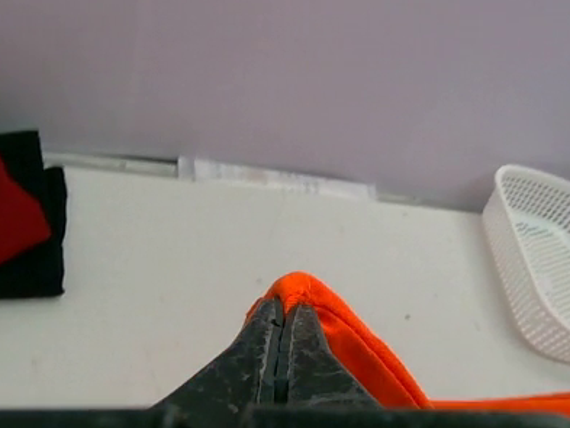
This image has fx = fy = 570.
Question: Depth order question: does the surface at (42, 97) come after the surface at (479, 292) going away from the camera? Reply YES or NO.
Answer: NO

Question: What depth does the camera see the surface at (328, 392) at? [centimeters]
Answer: 8.6

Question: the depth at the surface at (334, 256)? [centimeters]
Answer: 78.5

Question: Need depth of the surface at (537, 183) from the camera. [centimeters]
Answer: 97.5

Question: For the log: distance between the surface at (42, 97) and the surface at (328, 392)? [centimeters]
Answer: 72.2

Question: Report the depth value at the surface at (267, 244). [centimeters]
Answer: 76.0

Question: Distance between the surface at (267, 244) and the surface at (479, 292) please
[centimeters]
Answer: 32.9

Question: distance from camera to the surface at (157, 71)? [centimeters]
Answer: 72.5

